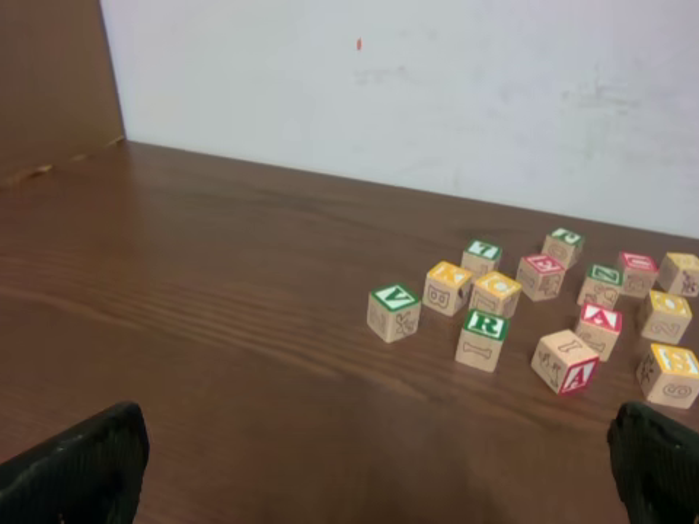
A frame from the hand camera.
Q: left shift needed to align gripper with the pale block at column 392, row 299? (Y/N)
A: N
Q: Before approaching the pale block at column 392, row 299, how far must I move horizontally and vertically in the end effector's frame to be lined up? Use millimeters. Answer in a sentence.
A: To center the pale block at column 392, row 299 on the tool axis, the gripper moves 14 mm to the right and 113 mm down.
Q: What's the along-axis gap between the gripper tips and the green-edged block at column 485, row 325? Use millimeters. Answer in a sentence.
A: In the pointing direction, the distance still to close between the jaws and the green-edged block at column 485, row 325 is 218 mm.
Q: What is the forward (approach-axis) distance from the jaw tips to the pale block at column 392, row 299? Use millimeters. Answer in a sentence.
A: Projected onto the approach axis, the distance from the fingertips to the pale block at column 392, row 299 comes to 243 mm.
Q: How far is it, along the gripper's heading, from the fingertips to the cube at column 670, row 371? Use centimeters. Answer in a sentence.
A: The fingertips would draw even with the cube at column 670, row 371 after a forward move of 18.2 cm.
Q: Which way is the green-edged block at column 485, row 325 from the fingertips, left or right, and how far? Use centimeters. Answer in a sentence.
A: To be in line with the green-edged block at column 485, row 325, the fingertips should slide 8.1 cm to the right.
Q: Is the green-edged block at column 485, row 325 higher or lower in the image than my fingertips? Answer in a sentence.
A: The green-edged block at column 485, row 325 is higher in the image.
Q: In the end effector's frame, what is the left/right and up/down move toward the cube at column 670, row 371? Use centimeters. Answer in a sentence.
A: In the end effector's frame, pointing the fingers straight at the cube at column 670, row 371 calls for a shift of 20.0 cm to the right and 13.4 cm down.
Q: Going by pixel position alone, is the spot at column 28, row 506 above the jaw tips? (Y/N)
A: N.
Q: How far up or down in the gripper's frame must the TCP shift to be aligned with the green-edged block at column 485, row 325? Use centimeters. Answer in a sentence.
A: The TCP, moving up or down in the end effector's frame to center on the green-edged block at column 485, row 325, needs to go 12.0 cm down.
